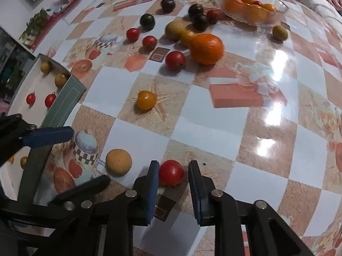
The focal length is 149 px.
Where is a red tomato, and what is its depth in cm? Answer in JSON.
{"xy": [171, 172], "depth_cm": 11.7}
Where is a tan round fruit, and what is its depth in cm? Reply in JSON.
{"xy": [118, 162], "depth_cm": 12.6}
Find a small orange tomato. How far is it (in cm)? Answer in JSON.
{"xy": [147, 100], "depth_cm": 14.4}
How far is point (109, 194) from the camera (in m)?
0.138
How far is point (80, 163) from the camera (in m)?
0.153
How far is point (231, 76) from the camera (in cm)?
15.3
